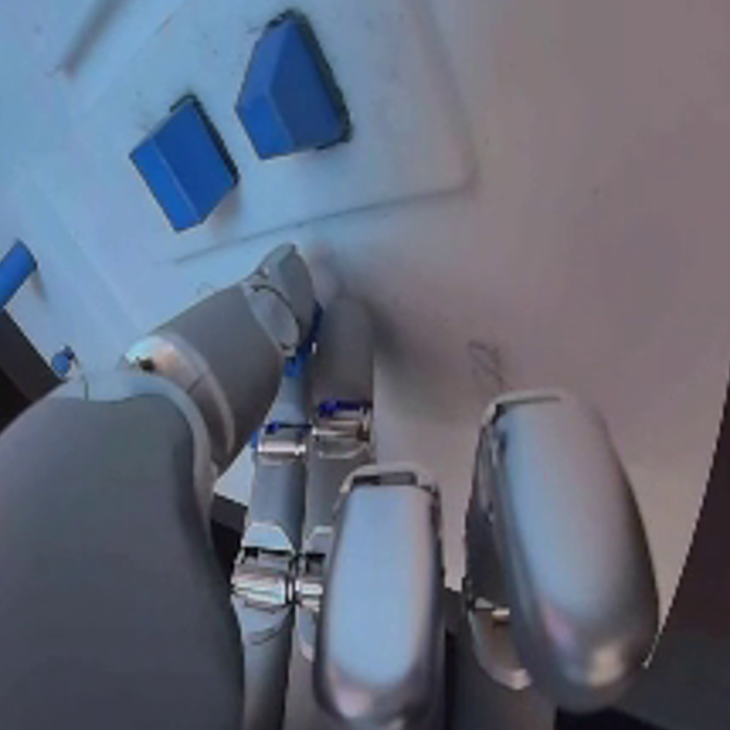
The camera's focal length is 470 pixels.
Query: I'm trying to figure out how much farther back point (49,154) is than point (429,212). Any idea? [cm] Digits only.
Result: 4.2
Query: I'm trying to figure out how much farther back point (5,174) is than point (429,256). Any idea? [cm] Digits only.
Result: 5.7
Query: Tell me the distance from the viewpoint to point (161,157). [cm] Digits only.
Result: 9.8
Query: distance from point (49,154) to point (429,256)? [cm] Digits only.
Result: 15.0
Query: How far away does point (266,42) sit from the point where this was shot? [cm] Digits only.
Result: 8.4
